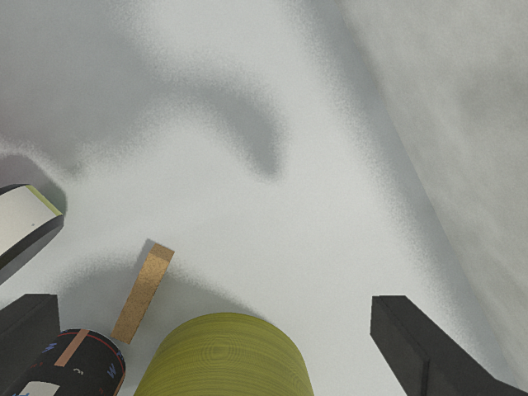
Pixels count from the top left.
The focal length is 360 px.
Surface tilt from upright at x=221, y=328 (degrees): 4
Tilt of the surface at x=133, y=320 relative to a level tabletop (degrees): 0
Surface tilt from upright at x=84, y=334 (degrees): 0
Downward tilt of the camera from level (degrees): 75
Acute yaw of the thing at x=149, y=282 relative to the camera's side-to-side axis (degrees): 63
